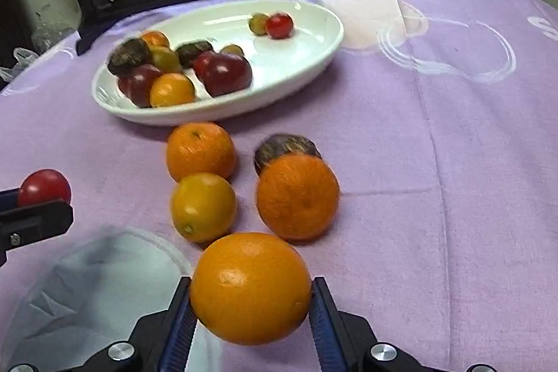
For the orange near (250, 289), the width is 3.9 cm.
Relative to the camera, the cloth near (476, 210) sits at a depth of 16.9 cm.
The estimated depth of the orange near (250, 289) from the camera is 9.9 cm.
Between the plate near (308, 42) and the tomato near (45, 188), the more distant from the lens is the plate.
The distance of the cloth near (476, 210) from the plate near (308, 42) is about 24.2 cm.
